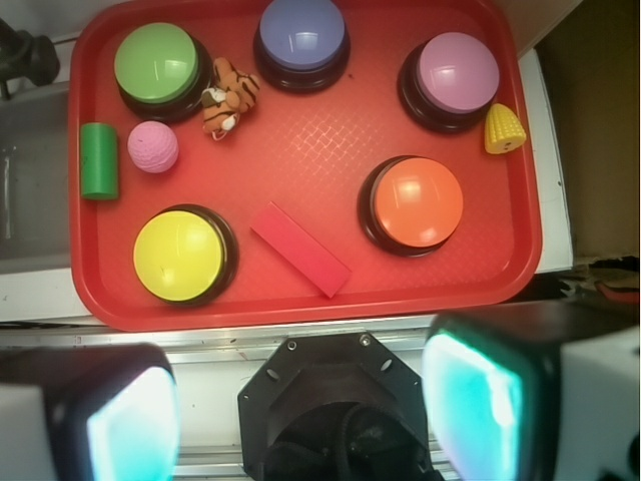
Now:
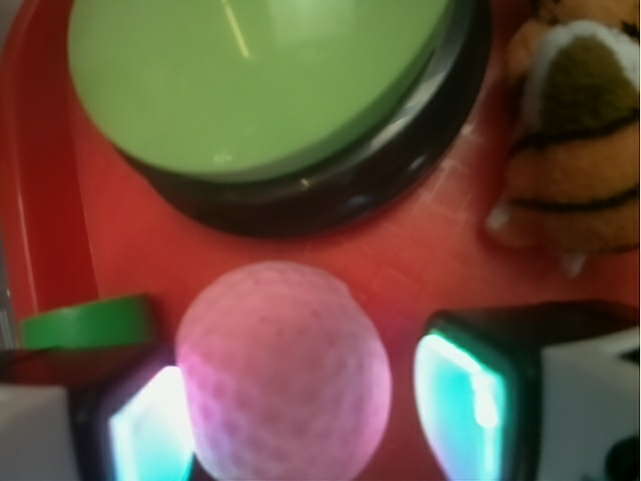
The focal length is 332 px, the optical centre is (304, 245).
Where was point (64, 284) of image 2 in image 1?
[88, 120]
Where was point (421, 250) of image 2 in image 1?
[191, 130]
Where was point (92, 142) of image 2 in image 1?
[106, 82]
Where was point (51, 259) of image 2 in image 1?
[86, 112]
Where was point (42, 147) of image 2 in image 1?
[89, 78]
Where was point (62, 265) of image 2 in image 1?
[89, 115]
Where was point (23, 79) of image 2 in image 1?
[87, 54]
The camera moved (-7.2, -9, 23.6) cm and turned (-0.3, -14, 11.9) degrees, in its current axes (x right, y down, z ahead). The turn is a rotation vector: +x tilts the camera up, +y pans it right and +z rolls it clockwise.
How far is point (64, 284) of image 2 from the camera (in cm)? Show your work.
Same point in image 1: (88, 120)
Lens distortion: too large to triangulate
Depth ≈ 8.8 cm
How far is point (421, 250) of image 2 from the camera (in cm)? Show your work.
Same point in image 1: (191, 130)
Lens distortion: small
Without the rotation = (191, 130) rotated by (0.3, 14, -11.9) degrees = (256, 151)
Parallax in x = 256 − 421 = -165 px
Pixels from centre = 256 − 304 = -48 px
Depth = (focal length × move right − pixels from centre × move ahead) ÷ parallax = (332 × (-7.2) − (-48) × 23.6) ÷ (-165) = (-2390.4 − (-1132.8)) ÷ (-165) = -1257.6 ÷ (-165) = 7.6 cm
